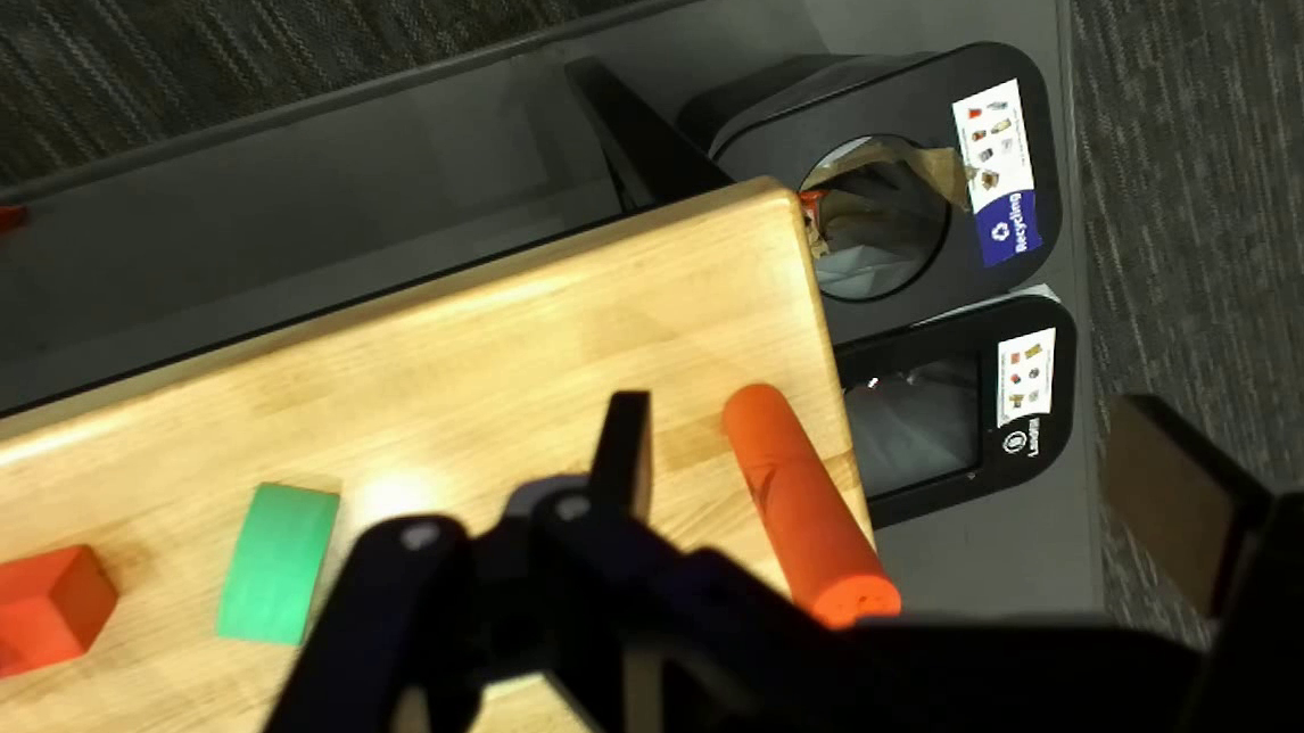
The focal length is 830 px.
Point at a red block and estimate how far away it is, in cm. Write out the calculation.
Location: (58, 606)
Edge pixels: (39, 554), (65, 660)
Span in the image = sqrt((65 - 39)^2 + (660 - 554)^2) = 109 px
True span ≈ 5.0 cm
Distance = focal length * true span / span in the image = 830 * 5.0 / 109 = 38.1 cm
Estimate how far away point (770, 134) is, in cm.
105.9
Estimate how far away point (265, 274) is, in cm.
128.0
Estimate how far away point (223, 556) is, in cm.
40.9
